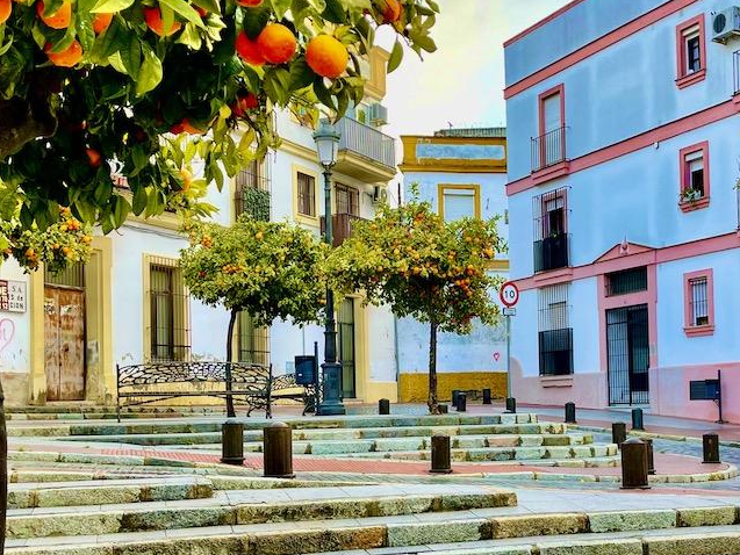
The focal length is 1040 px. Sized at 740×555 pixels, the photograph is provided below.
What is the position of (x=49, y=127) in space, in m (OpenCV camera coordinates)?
(-0.81, -0.38, 2.80)

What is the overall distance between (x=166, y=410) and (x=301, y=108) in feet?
61.1

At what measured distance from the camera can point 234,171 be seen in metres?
3.32

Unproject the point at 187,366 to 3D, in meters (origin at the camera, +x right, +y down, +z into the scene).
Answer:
(-3.58, 1.79, 21.18)

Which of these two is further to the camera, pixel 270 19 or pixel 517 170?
pixel 517 170

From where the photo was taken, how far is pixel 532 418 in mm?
18196

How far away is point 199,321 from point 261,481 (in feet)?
50.5

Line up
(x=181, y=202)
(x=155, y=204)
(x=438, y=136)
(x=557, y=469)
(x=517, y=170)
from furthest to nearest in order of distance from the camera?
1. (x=438, y=136)
2. (x=517, y=170)
3. (x=557, y=469)
4. (x=181, y=202)
5. (x=155, y=204)

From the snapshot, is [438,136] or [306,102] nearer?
[306,102]

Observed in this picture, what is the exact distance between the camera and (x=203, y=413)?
2064 cm

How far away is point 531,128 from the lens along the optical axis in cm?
3289

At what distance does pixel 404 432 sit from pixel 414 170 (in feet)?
85.5

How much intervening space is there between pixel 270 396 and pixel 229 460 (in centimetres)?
667

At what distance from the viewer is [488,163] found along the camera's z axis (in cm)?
4172

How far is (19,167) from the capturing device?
10.7 ft

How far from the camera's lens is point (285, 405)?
89.7 feet

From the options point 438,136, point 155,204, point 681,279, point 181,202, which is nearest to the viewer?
point 155,204

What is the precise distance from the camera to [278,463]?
1134cm

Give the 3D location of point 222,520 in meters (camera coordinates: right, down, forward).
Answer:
(-1.23, 2.04, 8.79)

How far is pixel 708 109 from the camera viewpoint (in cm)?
2574

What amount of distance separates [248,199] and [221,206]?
1397 millimetres

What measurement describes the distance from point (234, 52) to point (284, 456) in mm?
9343

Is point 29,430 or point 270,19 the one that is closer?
point 270,19
